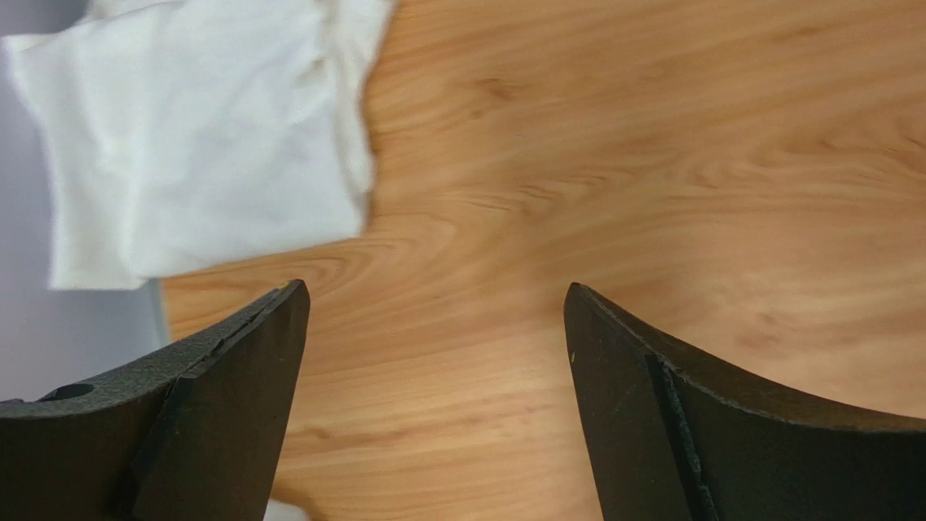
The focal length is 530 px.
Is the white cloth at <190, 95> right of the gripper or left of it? Left
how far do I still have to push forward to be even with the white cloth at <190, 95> 23.7 centimetres
